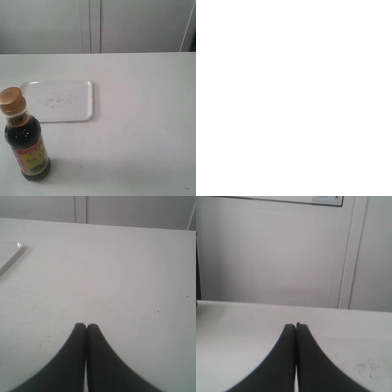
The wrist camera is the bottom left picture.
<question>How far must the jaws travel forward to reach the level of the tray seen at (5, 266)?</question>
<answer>0.361 m</answer>
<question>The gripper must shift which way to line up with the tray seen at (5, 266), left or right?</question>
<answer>left</answer>
